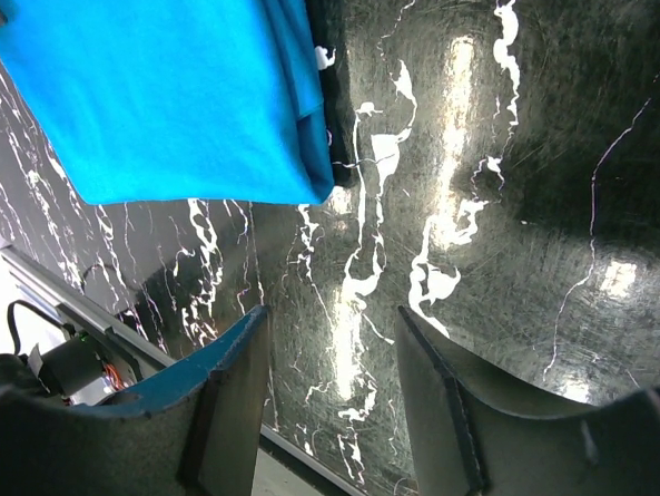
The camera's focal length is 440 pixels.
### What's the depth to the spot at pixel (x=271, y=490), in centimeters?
41.9 centimeters

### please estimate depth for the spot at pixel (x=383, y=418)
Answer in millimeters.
262 millimeters

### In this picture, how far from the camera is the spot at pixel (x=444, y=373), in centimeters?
8.6 centimeters

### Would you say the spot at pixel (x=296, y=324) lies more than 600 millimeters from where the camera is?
no

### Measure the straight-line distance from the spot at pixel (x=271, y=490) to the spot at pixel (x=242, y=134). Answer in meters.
0.363 meters

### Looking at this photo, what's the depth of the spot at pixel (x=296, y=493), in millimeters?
384 millimeters

